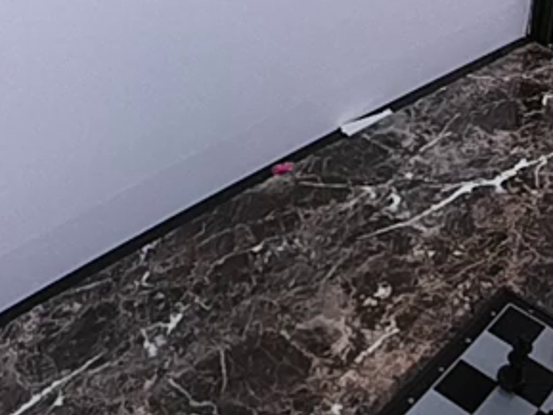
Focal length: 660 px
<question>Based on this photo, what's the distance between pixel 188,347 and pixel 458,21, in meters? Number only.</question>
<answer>0.50</answer>
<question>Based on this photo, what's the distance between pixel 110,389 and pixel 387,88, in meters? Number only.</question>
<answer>0.44</answer>
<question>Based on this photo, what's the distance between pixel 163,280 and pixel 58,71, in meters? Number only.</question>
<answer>0.18</answer>
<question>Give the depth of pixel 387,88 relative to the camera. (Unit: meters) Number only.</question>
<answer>0.71</answer>
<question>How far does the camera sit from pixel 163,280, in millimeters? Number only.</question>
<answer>518</answer>
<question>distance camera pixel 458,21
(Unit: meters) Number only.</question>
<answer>0.73</answer>
